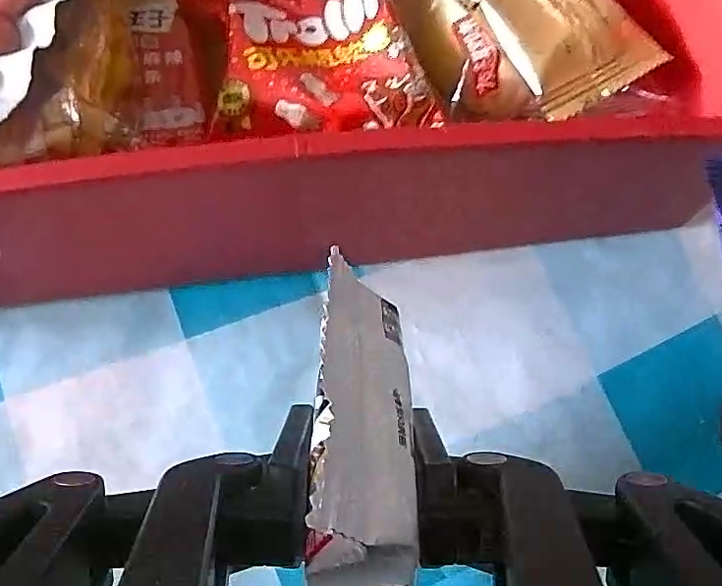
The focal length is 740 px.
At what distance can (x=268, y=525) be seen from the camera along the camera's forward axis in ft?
0.310

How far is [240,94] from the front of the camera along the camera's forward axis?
0.664 ft

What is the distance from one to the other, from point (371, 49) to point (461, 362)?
9.7 cm

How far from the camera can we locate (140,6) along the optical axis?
9.01 inches

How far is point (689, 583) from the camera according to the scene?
6.7cm

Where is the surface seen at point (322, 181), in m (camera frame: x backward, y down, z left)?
(-0.166, -0.025, 0.009)

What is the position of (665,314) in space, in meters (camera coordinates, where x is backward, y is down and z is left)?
(-0.234, 0.008, -0.103)

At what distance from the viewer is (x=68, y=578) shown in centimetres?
7.6

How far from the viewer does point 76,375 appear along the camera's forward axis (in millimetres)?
197

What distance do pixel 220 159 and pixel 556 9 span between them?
0.114 m

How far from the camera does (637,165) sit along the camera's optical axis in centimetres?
18.8

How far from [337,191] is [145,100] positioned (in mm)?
82

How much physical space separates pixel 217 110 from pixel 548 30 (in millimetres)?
98

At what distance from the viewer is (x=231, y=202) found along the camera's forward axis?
0.552 ft

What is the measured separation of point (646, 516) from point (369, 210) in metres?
0.119

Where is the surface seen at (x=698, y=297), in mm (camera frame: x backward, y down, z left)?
(-238, 3, -118)

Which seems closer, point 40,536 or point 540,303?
point 40,536

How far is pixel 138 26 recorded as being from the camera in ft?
0.742

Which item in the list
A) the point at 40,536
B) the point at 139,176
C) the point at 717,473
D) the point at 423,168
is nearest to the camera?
the point at 40,536

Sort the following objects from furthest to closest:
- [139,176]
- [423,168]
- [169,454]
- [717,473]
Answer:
[717,473], [169,454], [423,168], [139,176]

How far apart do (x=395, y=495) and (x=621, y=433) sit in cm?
14.2

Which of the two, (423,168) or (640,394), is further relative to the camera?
(640,394)
